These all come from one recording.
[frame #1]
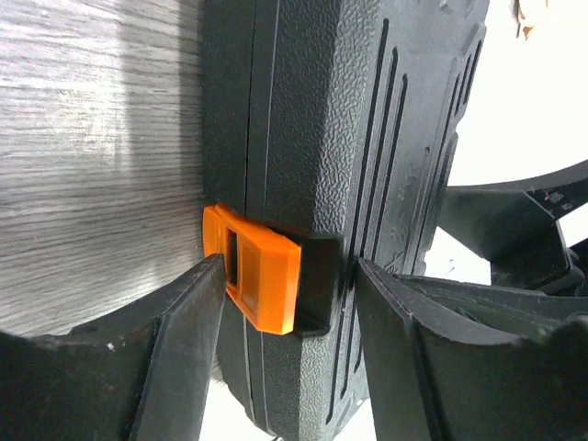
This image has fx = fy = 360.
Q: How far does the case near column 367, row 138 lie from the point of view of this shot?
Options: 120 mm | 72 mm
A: 120 mm
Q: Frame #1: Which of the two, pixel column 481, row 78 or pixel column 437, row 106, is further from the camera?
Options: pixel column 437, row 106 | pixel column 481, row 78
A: pixel column 481, row 78
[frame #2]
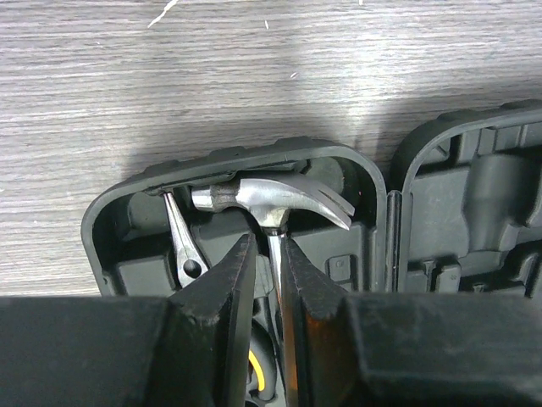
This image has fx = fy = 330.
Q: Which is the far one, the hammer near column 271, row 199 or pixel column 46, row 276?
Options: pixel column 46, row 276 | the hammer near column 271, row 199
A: pixel column 46, row 276
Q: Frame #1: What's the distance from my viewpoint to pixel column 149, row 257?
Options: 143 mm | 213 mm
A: 143 mm
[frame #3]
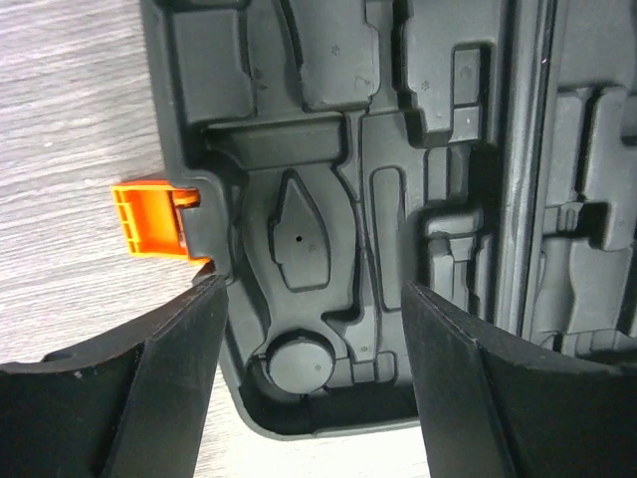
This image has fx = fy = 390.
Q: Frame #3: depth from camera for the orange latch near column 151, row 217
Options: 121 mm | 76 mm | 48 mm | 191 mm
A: 191 mm
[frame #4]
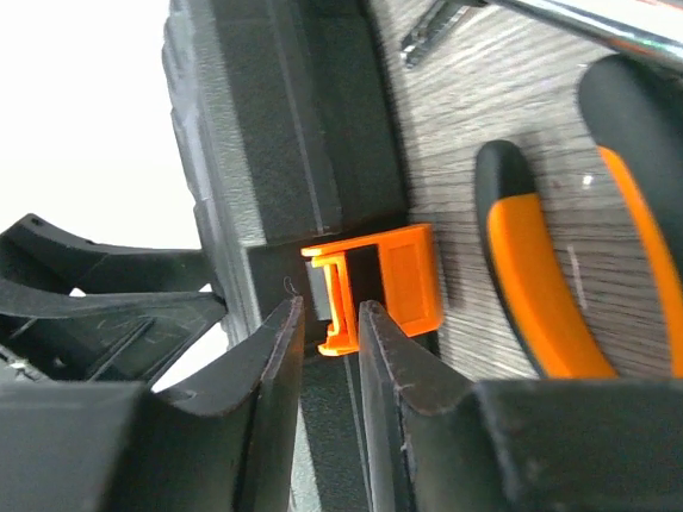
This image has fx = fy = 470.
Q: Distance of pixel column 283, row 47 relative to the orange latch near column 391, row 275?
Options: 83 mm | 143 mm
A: 83 mm
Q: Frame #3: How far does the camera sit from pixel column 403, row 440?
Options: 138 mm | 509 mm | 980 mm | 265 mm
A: 265 mm
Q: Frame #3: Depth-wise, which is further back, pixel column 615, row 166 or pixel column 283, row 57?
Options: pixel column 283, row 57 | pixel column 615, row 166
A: pixel column 615, row 166
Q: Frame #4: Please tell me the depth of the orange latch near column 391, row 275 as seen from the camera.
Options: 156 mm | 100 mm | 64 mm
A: 156 mm
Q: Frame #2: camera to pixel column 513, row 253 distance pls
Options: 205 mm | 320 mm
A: 205 mm
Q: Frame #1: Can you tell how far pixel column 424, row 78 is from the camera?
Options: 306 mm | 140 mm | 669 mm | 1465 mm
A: 140 mm
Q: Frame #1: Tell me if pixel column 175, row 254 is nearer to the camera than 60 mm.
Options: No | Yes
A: No
